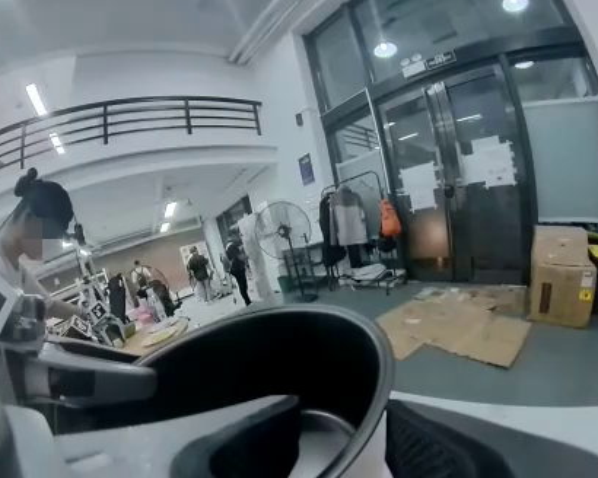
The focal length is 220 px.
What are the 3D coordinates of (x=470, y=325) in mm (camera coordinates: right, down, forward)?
(1326, 624, 1290)

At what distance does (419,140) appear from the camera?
238.5 centimetres

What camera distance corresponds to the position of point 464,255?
7.033 ft

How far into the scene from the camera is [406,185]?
2.63m

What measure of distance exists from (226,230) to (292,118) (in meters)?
4.02

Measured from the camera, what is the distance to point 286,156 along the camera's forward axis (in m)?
3.86

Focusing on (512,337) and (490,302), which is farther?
(490,302)

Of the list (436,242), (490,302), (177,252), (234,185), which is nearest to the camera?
(490,302)

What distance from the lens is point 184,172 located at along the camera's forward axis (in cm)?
343.8

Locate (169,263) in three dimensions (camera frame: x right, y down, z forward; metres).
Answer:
(-3.929, 0.578, 6.448)

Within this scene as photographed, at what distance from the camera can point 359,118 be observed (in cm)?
300.5

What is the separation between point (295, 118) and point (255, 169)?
1.34m

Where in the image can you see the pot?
(282, 354)

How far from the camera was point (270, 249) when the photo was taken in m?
3.95

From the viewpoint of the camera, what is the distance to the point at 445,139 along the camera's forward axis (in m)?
2.13

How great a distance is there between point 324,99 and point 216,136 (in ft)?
5.76

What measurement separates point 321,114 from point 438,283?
308.4 centimetres

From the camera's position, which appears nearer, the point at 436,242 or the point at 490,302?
the point at 490,302
